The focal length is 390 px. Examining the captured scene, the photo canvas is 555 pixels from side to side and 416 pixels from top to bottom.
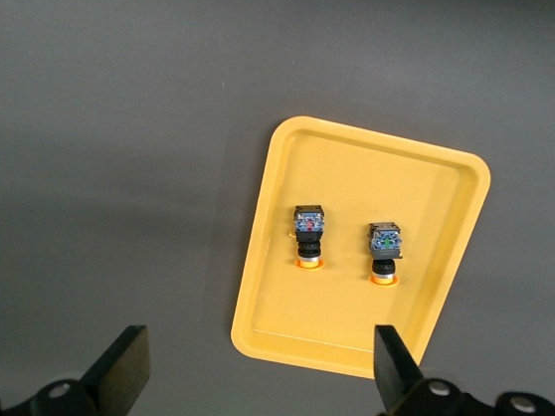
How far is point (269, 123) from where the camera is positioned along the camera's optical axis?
460mm

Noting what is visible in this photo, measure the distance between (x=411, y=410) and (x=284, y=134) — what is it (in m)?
0.363

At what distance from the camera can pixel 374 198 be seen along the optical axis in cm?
48.6

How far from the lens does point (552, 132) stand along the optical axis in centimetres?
45.8

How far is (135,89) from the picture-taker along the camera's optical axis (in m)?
0.450

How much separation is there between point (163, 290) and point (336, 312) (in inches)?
9.56

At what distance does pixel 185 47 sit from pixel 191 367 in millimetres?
444

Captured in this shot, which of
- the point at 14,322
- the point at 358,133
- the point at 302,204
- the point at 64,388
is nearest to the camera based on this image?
the point at 64,388

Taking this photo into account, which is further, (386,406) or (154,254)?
(154,254)

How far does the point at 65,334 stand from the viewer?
0.560m

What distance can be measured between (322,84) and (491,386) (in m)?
0.514

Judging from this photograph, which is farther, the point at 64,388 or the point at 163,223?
the point at 163,223

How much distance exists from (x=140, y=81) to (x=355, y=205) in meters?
0.300

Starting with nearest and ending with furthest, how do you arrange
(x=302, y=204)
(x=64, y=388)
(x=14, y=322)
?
(x=64, y=388)
(x=302, y=204)
(x=14, y=322)

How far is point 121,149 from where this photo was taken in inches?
18.62

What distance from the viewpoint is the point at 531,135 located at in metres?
0.459

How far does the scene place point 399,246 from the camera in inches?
18.70

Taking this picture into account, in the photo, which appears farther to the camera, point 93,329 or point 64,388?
point 93,329

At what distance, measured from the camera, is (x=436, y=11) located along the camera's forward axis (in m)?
0.419

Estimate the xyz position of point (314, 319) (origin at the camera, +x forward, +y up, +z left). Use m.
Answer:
(0.545, -0.158, -0.053)

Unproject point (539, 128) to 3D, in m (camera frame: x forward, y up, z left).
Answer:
(0.457, 0.095, -0.316)

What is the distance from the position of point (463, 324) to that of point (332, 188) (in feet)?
0.921

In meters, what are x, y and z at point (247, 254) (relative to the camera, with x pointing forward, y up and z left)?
(0.485, -0.058, 0.038)
